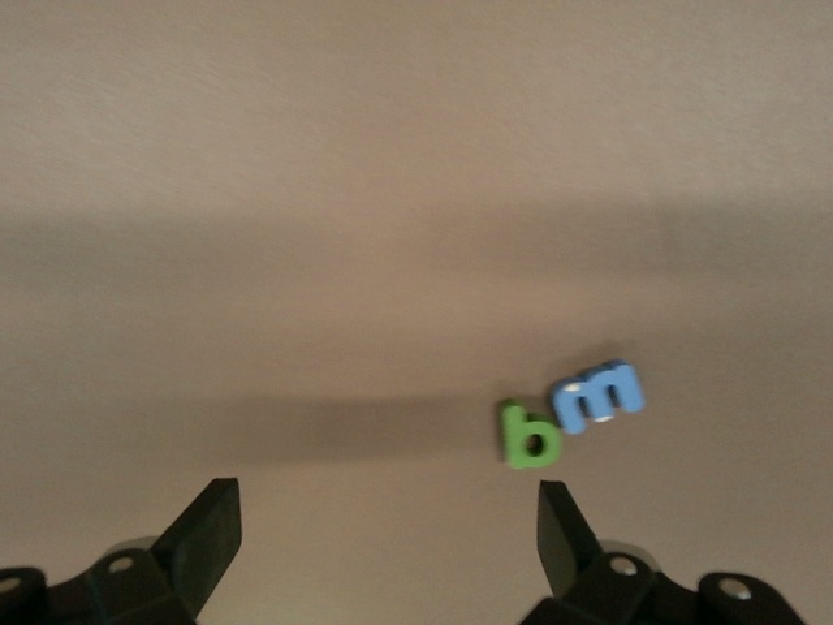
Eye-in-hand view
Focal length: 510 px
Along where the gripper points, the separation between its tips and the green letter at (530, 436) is 0.07 m.
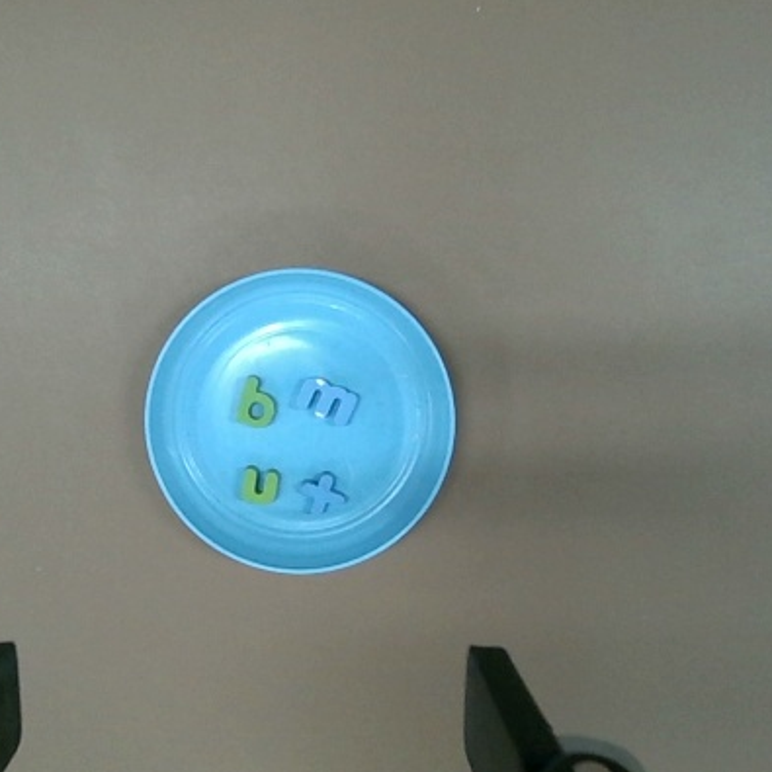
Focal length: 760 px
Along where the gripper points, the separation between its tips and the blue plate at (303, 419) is 0.35 m.
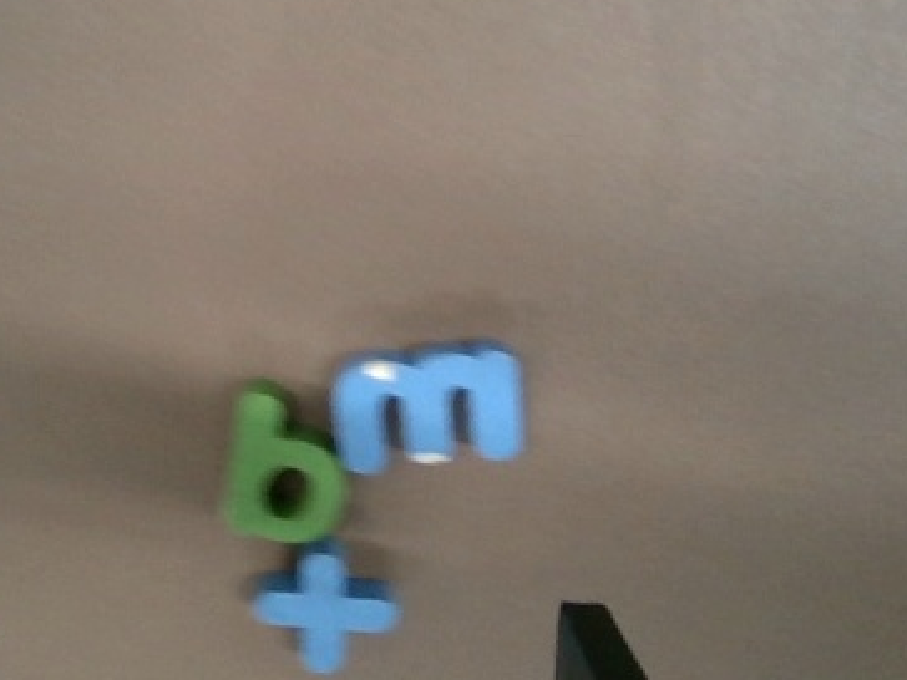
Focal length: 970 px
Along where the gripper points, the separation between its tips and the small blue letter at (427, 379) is 0.03 m.
